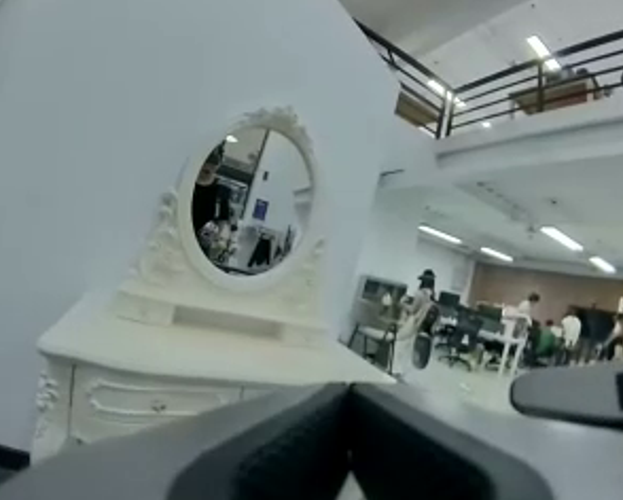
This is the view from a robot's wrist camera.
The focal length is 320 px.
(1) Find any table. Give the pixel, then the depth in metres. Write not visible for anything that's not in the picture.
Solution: 185,361, 0.76 m
